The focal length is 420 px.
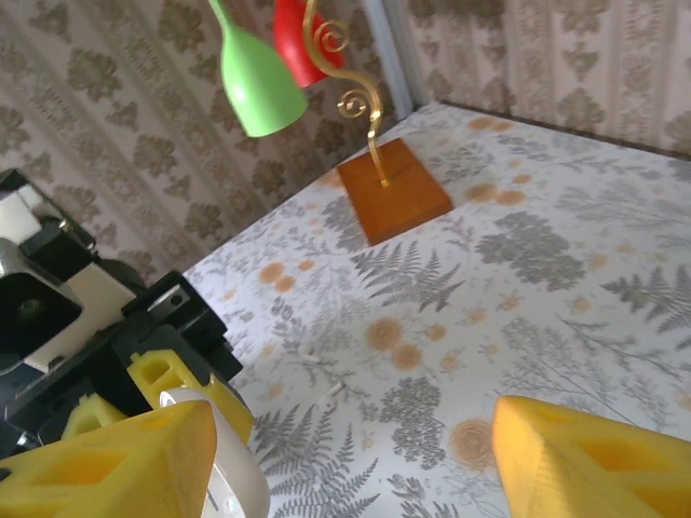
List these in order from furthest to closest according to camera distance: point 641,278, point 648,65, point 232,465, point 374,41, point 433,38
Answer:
point 374,41, point 433,38, point 648,65, point 641,278, point 232,465

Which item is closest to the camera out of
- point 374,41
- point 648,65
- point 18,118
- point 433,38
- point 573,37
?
point 648,65

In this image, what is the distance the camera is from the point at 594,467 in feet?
0.20

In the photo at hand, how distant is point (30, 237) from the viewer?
0.16 metres

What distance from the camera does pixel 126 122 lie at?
628 millimetres

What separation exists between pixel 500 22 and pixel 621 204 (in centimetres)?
31.0

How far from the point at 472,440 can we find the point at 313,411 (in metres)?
0.15

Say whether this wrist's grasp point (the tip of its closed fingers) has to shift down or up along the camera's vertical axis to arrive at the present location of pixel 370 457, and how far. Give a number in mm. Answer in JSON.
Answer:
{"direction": "down", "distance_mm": 136}

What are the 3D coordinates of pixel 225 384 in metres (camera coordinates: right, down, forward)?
(-0.052, 0.053, 0.178)

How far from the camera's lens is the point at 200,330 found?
0.722ft

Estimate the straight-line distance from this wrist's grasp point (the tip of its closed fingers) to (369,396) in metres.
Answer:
0.33

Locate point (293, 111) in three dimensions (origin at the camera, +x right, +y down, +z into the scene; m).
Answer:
(-0.066, -0.175, 0.502)

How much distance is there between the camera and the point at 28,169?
0.59m

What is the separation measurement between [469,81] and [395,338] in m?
0.49

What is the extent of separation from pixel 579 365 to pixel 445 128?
47.0 centimetres

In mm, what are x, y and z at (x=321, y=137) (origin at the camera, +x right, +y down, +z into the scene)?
(-52, -230, 802)

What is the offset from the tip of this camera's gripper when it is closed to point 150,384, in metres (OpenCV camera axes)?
(-0.084, 0.017, 0.082)

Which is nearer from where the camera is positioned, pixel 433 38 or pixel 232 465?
pixel 232 465

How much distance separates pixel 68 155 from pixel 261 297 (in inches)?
14.03

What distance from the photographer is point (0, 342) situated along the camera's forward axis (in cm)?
15.9

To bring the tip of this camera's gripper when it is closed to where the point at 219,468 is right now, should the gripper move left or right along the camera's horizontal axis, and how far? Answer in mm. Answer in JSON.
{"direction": "left", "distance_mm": 41}

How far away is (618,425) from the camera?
7.4 centimetres

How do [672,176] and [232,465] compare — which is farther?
[672,176]

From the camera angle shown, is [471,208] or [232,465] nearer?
[232,465]

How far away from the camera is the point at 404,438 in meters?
0.36

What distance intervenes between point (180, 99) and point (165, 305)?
54.4 cm

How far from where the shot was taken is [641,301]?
1.218 feet
